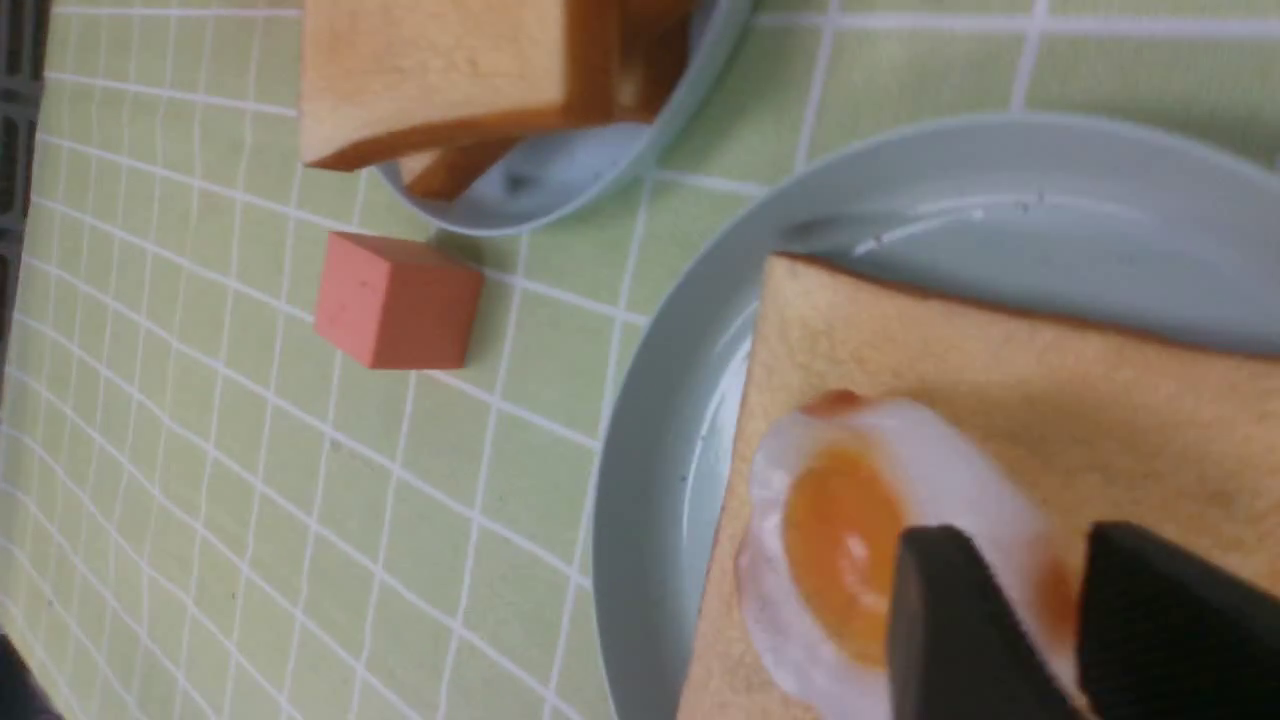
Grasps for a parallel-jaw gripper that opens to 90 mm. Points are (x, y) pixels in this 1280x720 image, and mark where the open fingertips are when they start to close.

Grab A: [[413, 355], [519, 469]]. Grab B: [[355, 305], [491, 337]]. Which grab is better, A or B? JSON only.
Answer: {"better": "B", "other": "finger_hits_object"}

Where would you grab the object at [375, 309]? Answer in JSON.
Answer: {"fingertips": [[419, 386], [447, 229]]}

